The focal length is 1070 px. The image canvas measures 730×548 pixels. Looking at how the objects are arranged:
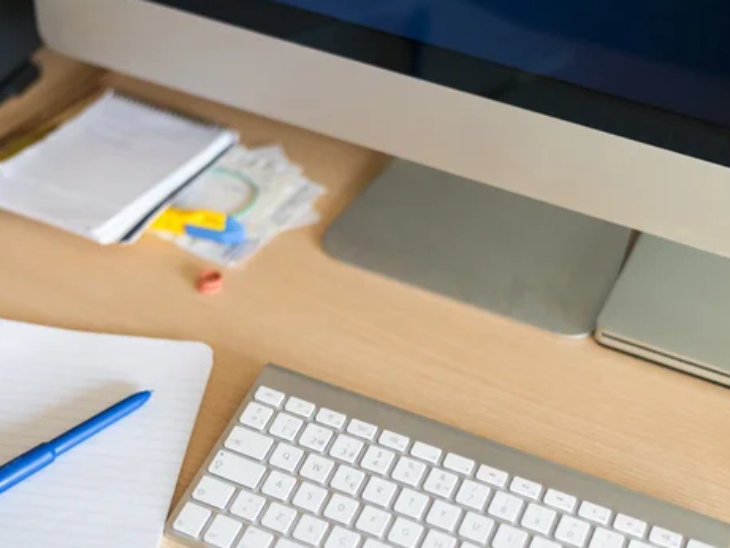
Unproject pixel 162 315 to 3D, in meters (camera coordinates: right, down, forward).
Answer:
(-0.13, 0.03, 0.68)

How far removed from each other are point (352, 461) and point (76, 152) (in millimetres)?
347

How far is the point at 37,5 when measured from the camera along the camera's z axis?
2.53ft

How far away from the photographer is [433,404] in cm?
62

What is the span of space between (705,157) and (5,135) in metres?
0.52

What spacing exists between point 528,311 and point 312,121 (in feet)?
0.62

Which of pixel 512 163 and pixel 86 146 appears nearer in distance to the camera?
pixel 512 163

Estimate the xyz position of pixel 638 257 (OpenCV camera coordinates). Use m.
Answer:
(0.18, -0.01, 0.71)

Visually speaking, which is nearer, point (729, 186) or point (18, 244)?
point (729, 186)

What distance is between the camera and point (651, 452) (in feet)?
1.98

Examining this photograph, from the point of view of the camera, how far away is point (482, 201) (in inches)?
29.8

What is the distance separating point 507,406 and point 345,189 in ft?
0.74

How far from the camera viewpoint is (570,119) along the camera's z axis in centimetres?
61

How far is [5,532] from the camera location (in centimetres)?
54

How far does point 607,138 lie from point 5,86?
0.49 m

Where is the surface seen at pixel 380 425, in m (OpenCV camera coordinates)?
(0.01, 0.08, 0.59)

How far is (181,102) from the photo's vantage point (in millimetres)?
853

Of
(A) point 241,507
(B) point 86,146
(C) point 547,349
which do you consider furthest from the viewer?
(B) point 86,146

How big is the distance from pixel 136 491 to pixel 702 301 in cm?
37

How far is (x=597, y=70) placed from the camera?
59 cm

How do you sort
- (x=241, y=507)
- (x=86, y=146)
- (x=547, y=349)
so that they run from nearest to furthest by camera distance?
(x=241, y=507) < (x=547, y=349) < (x=86, y=146)

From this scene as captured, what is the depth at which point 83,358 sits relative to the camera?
64 centimetres
